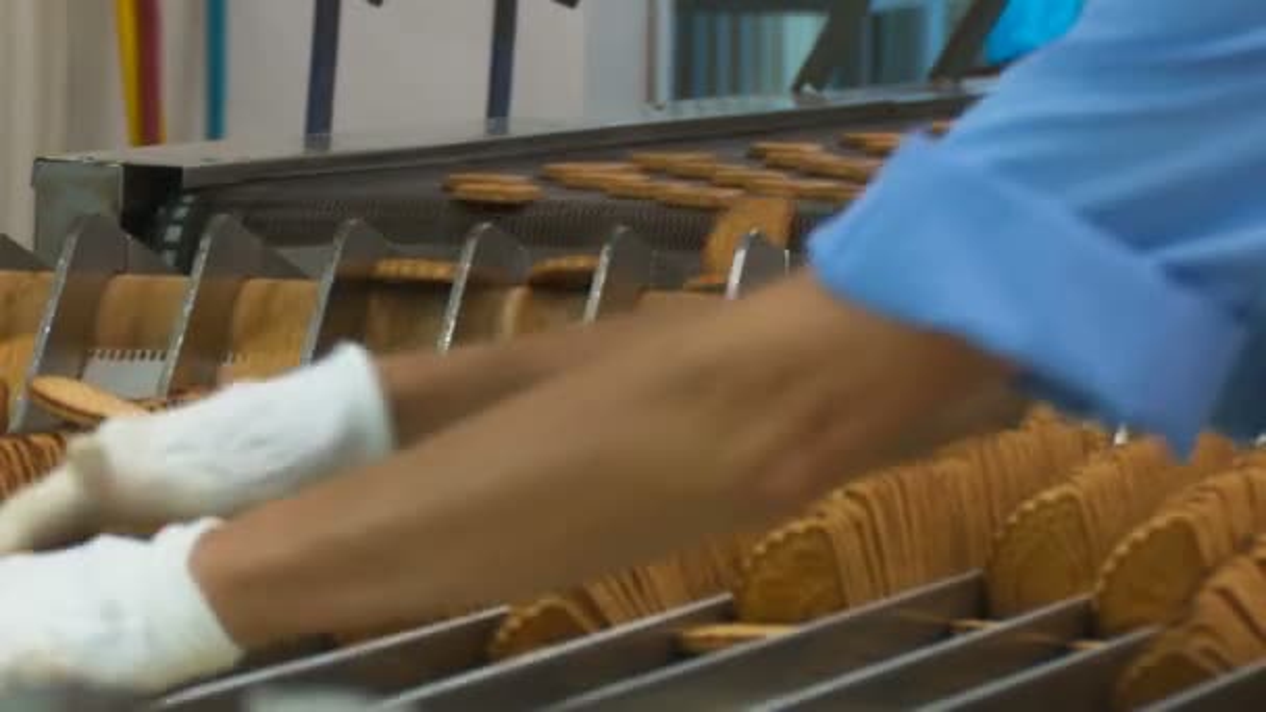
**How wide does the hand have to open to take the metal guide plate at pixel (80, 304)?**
About 0.07 metres

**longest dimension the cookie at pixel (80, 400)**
About 0.06 metres

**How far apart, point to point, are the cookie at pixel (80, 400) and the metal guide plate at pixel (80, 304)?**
About 0.36 metres

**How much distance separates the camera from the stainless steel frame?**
About 2.60 metres

